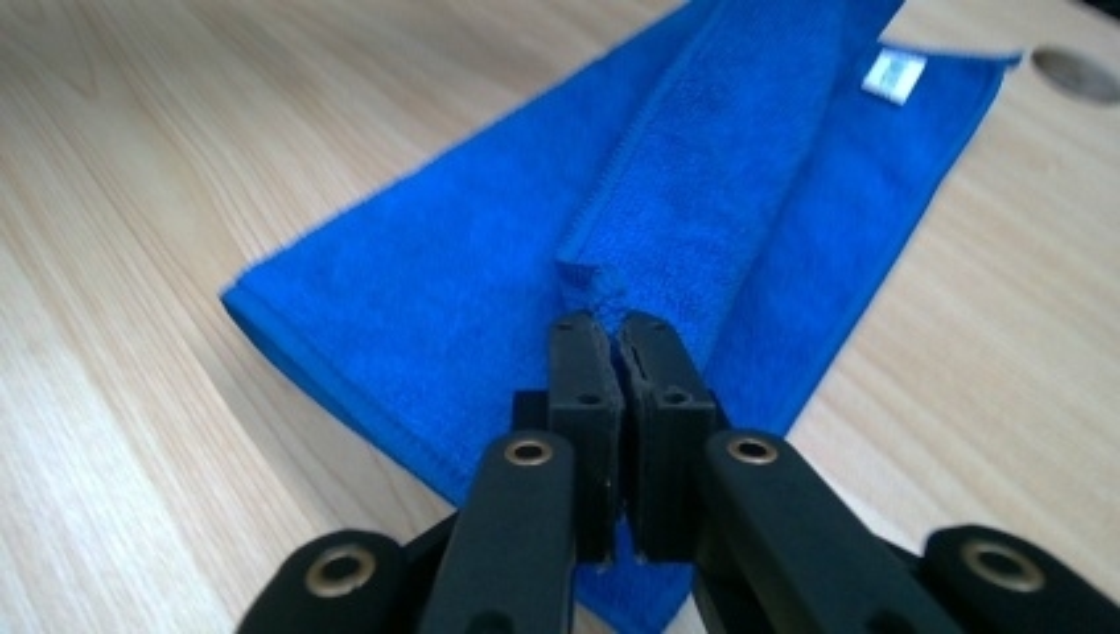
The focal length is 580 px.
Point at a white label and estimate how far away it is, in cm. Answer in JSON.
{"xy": [894, 72], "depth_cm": 26.3}
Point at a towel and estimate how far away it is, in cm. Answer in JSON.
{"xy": [529, 249], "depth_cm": 18.3}
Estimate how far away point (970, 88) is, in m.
0.258
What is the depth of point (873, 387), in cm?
17.9
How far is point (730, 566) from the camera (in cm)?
6.7
